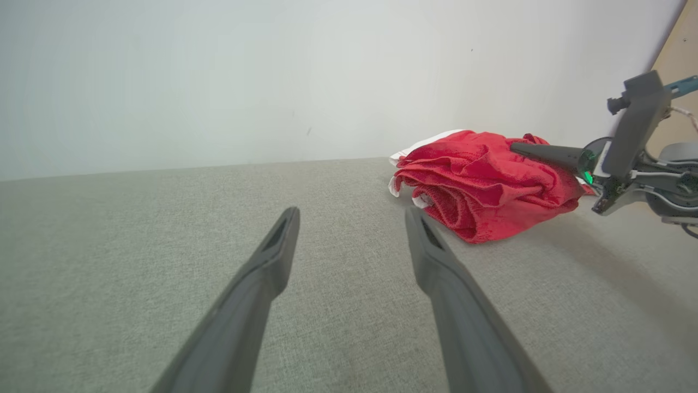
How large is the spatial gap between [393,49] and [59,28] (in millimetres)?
520

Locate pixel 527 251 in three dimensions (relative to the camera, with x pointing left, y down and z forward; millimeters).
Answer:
(-173, 61, 254)

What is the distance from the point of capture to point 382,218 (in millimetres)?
269

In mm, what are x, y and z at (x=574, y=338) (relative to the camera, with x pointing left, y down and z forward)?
(-161, 107, 181)

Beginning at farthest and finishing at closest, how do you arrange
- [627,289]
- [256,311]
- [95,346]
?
[627,289] → [95,346] → [256,311]

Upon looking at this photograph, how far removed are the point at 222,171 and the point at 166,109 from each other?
0.667 ft

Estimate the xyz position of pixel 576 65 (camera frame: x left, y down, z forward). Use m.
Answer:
(-0.629, -0.340, 0.705)

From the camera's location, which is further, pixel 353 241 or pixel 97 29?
pixel 97 29

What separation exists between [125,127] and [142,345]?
0.412m

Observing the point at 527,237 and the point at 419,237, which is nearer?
the point at 419,237

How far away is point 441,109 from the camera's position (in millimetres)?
627

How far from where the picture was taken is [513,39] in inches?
23.89

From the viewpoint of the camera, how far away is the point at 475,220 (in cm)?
24.4

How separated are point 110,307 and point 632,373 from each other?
342mm

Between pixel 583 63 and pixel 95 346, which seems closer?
pixel 95 346

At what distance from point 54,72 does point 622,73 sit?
1.355 m

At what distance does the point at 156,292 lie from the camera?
0.168 metres

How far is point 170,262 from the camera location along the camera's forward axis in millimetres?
190

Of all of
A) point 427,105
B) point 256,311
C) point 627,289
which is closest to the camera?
point 256,311

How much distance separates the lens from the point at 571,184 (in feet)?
0.798

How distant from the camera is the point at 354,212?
0.891ft

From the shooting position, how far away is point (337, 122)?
21.61 inches

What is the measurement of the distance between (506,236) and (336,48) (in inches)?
16.37
